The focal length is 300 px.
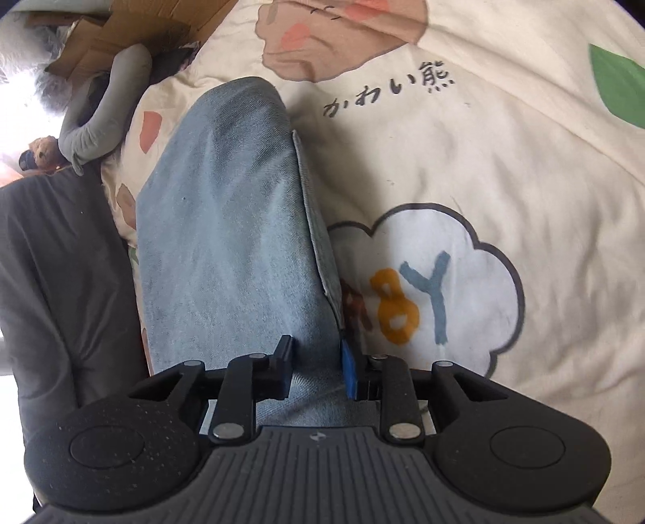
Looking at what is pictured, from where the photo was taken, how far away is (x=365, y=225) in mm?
195

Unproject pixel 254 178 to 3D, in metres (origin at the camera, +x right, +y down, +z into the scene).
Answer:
(-0.036, -0.050, 0.150)

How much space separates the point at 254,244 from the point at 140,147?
45.1 cm

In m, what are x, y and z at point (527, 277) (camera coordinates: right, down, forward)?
(0.103, 0.002, 0.125)

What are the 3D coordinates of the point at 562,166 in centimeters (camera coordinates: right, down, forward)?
(12.6, -5.6, 11.2)

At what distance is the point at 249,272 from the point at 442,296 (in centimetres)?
10.5

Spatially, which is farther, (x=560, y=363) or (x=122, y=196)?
(x=122, y=196)

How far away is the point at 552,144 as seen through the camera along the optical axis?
0.373 ft

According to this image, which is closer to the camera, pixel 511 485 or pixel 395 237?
pixel 511 485

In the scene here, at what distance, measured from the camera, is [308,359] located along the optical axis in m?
0.123

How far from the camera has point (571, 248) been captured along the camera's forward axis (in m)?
0.112

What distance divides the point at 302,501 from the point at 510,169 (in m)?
0.166

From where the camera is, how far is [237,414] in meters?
0.063

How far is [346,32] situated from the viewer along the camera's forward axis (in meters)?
0.193

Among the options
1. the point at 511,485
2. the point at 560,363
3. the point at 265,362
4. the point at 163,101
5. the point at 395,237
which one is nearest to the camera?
the point at 511,485

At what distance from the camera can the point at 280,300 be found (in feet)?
0.445

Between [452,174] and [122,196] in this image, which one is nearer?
[452,174]

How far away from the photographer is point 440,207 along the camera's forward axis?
0.159 meters

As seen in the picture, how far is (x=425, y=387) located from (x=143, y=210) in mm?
278

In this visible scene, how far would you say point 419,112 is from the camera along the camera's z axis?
0.162m

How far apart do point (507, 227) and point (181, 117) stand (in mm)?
471

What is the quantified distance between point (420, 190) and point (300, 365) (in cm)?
11.9

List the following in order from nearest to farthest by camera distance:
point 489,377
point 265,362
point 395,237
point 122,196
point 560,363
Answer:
point 265,362 → point 560,363 → point 489,377 → point 395,237 → point 122,196
